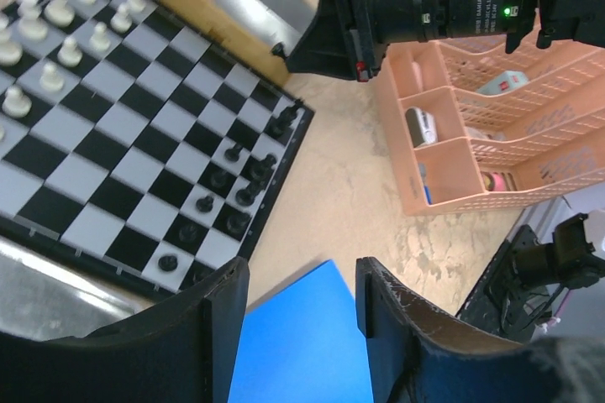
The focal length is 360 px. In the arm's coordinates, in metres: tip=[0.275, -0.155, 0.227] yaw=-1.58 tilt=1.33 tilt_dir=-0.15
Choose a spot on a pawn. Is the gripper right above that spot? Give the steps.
Pawn: at (17, 102)
Going straight down, the gripper lands at: (196, 325)
Error right in the picture ≈ -0.165 m
Error up in the picture ≈ 0.151 m
Picture right, in the arm's axes = (cos(yaw), sin(yaw)) = (cos(-1.58), sin(-1.58)) = (-0.009, -1.000)
Picture up, in the arm's axes = (-sin(yaw), cos(yaw)) = (1.000, -0.009)
Move = error right × picture right + error up × picture up = -0.165 × (-0.009, -1.000) + 0.151 × (1.000, -0.009) = (0.152, 0.164) m
Goal = tip + move = (0.275, -0.155) + (0.152, 0.164) = (0.427, 0.009) m
Distance to move = √(0.152² + 0.164²) = 0.224 m
Lined up (within 0.02 m)? 0.224 ≥ 0.02, so no
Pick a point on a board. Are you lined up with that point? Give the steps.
Board: at (88, 185)
Going straight down, the gripper lands at: (196, 325)
Error right in the picture ≈ -0.104 m
Error up in the picture ≈ 0.100 m
Picture right, in the arm's axes = (cos(yaw), sin(yaw)) = (cos(-1.58), sin(-1.58)) = (-0.009, -1.000)
Picture up, in the arm's axes = (-sin(yaw), cos(yaw)) = (1.000, -0.009)
Move = error right × picture right + error up × picture up = -0.104 × (-0.009, -1.000) + 0.100 × (1.000, -0.009) = (0.101, 0.103) m
Goal = tip + move = (0.275, -0.155) + (0.101, 0.103) = (0.376, -0.052) m
Distance to move = √(0.101² + 0.103²) = 0.144 m
Lined up (within 0.02 m)? 0.144 ≥ 0.02, so no
